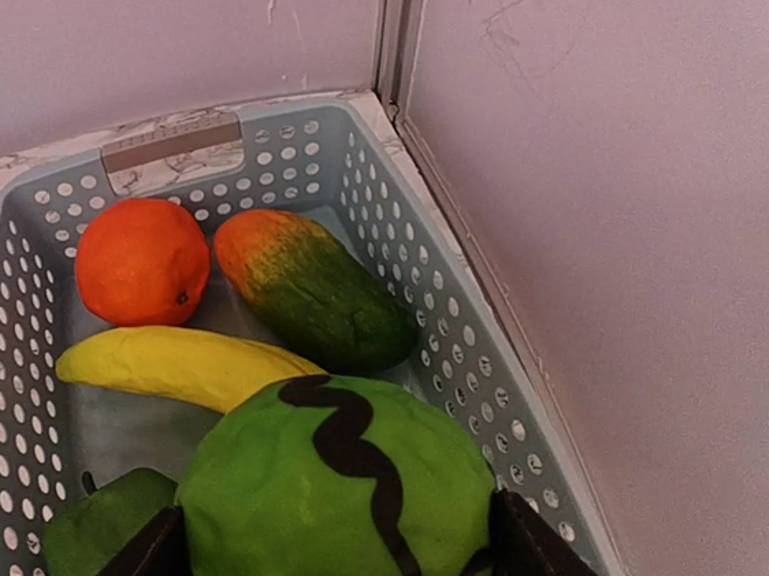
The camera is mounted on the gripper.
Which side of the image centre is crowded by the orange at <141, 268>, right or left? left
If a spotlight crossed the photo starting at the right edge, would it light the orange at <141, 268> after or before lighting the centre? after
Were the banana moved across to the gripper's other side, would it appear right of the gripper in the image? yes
Poking the banana so it moves away from the image's vertical centre line: left or right side? right
